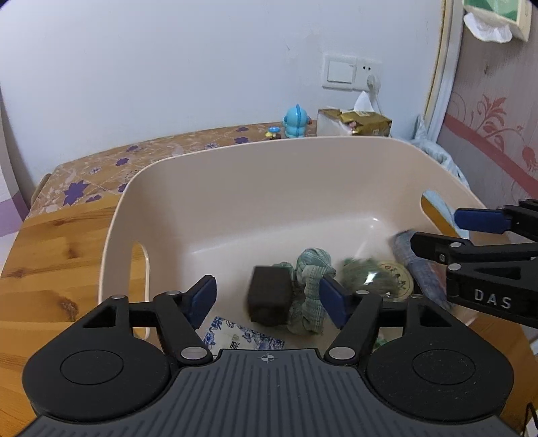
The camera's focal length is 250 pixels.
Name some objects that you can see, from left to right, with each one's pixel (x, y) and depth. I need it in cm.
beige plastic bin: [223, 213]; 26.0 cm
small yellow blue toy: [273, 132]; 47.6 cm
blue toy figurine: [295, 122]; 47.0 cm
white light switch: [338, 71]; 50.5 cm

